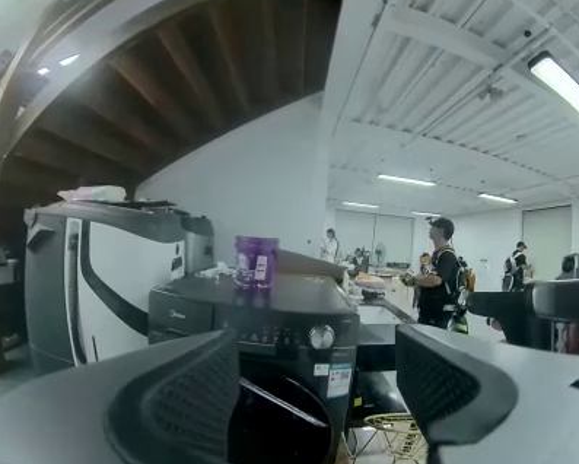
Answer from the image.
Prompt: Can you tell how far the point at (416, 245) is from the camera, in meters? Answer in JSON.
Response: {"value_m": 5.14}

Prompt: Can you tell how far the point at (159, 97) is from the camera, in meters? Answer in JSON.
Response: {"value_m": 1.23}

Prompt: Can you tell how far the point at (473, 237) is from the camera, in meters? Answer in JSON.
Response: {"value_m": 4.62}

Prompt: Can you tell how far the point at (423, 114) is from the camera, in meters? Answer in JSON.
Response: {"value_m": 2.11}

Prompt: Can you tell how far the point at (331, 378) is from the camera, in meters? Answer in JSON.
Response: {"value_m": 0.52}

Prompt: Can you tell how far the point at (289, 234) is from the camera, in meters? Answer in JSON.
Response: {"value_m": 1.99}

